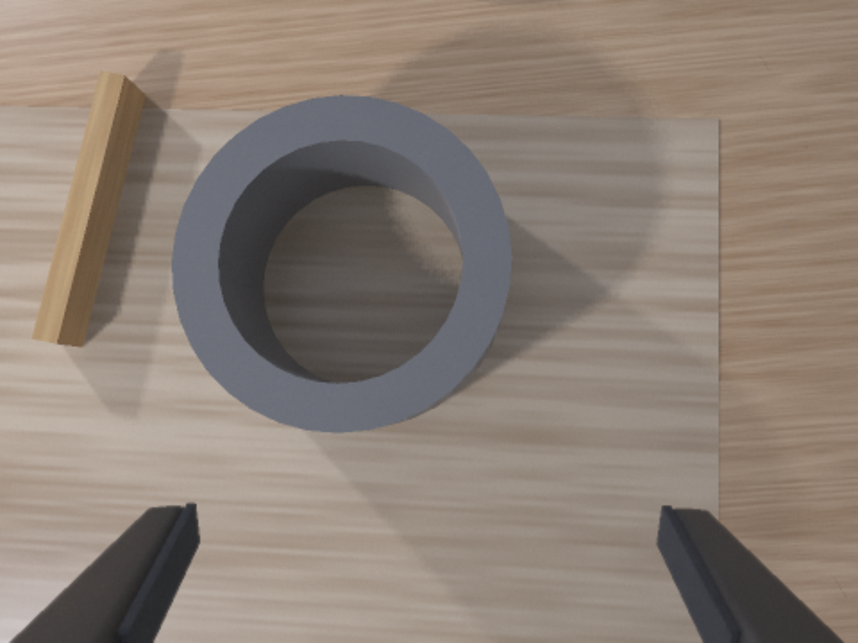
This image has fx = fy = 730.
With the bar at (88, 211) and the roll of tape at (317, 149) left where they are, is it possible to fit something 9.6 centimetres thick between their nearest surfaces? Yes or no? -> no
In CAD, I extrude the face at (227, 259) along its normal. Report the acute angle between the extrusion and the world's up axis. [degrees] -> 90
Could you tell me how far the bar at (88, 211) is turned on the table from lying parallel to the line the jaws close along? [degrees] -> 79
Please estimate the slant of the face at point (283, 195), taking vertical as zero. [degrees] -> 0
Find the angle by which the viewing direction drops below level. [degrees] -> 83
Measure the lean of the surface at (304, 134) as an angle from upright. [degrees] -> 89
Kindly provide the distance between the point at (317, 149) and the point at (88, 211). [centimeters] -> 9.4
